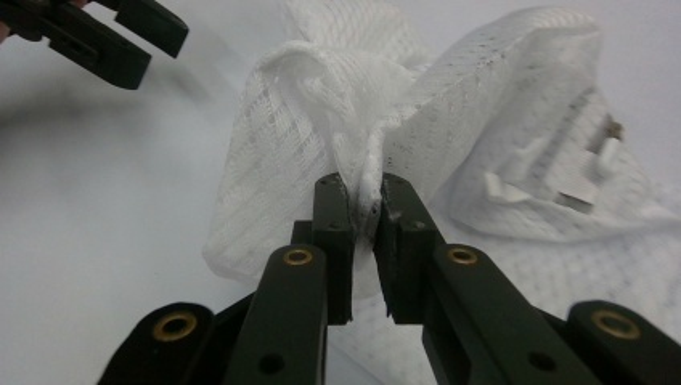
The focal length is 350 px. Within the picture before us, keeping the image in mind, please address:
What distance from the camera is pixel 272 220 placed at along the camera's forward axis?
146mm

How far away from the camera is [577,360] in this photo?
4.8 cm

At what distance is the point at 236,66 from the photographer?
0.264 metres

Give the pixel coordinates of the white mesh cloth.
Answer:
(338,103)

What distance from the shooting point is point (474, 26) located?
0.859 feet

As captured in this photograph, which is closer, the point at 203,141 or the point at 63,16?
the point at 63,16

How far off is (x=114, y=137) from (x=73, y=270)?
3.76 inches

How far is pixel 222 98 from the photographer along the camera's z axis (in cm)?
24.5

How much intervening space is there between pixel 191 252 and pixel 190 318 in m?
0.132

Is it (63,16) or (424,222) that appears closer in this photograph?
(424,222)

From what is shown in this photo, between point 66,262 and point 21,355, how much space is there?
0.152 ft

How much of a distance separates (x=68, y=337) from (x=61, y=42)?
141mm

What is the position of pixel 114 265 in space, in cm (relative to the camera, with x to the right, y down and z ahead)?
(-12.0, 3.9, 18.5)

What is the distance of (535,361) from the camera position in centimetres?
4.9

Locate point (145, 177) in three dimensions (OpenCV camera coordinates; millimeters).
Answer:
(-120, -9, 214)

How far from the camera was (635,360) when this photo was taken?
5.1cm

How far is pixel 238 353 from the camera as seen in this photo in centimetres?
5.0

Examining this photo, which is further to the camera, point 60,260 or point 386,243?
point 60,260
